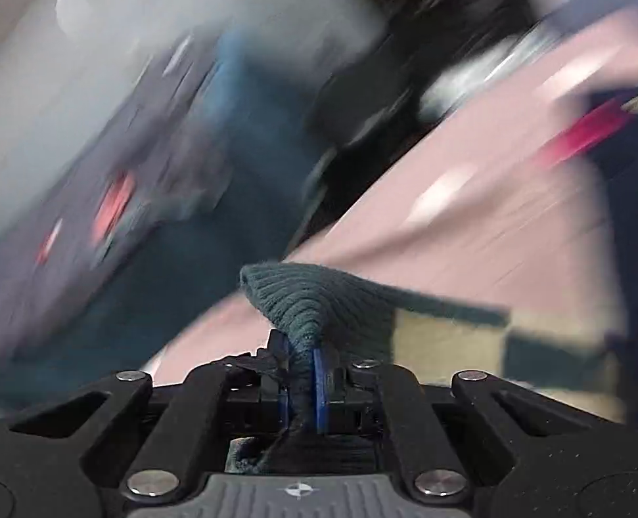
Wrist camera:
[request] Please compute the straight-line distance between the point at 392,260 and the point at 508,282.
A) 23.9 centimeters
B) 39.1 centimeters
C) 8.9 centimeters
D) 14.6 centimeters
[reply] D) 14.6 centimeters
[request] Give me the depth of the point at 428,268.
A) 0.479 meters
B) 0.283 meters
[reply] A) 0.479 meters
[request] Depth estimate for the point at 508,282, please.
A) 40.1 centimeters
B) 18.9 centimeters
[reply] A) 40.1 centimeters
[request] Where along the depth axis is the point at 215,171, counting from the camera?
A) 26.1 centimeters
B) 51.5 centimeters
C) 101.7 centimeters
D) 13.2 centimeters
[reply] C) 101.7 centimeters
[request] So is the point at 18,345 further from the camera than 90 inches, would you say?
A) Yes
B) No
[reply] B) No
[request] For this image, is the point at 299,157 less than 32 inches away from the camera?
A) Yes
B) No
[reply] B) No
